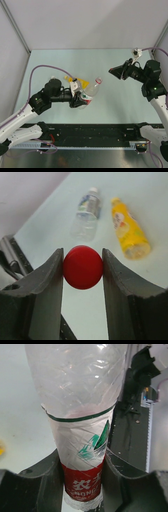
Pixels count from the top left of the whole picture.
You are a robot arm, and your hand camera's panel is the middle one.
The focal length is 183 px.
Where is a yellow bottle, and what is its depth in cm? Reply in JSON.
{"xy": [130, 228], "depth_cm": 46.5}
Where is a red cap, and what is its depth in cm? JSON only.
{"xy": [82, 267], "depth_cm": 13.0}
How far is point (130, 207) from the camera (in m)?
0.581
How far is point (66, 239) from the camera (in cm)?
65.9
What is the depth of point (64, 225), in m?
0.704
